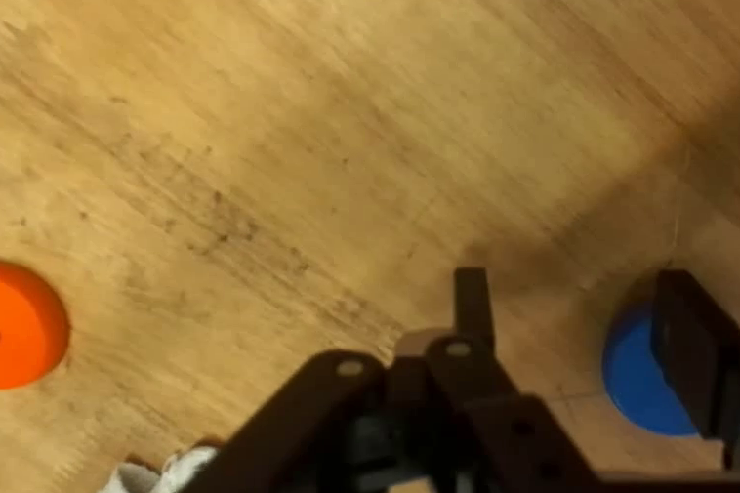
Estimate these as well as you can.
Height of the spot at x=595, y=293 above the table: 0.00 m
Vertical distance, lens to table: 0.18 m
